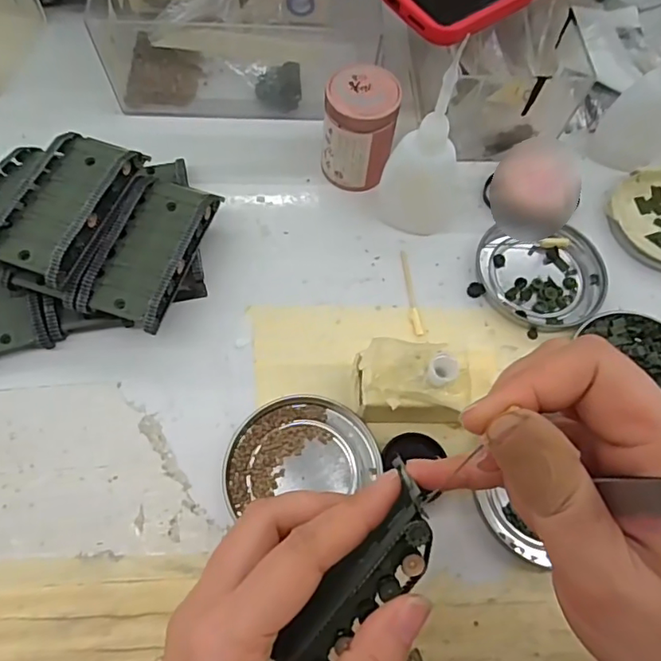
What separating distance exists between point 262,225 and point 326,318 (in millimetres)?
78

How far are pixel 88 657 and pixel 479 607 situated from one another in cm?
18.1

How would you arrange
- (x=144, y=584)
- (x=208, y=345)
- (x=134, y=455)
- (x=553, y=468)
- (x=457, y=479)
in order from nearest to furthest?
(x=553, y=468) → (x=457, y=479) → (x=144, y=584) → (x=134, y=455) → (x=208, y=345)

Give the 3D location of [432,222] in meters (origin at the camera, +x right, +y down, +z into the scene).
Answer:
(0.063, -0.067, 0.337)

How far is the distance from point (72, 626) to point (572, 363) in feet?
0.789

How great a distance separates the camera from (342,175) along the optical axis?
0.355 meters

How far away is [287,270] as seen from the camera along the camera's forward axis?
338mm

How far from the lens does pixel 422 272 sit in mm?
341

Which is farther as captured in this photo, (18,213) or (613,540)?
(18,213)

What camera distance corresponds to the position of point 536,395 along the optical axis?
0.531 ft

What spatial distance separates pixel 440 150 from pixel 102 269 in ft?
0.639

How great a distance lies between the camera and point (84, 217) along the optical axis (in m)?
0.281

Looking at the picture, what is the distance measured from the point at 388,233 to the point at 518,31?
0.198m

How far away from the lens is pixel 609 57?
412 mm

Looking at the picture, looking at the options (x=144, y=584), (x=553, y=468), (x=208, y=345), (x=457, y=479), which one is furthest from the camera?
(x=208, y=345)

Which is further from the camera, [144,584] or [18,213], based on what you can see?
[18,213]

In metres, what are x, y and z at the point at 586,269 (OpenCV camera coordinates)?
(0.164, -0.039, 0.348)

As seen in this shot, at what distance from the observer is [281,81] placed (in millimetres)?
375

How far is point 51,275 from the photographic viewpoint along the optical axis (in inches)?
10.78

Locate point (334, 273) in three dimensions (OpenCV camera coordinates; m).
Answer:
(0.003, -0.035, 0.338)

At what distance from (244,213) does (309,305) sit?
0.259 feet

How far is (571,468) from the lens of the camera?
15.5cm

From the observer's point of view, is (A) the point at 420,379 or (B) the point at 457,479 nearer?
(B) the point at 457,479
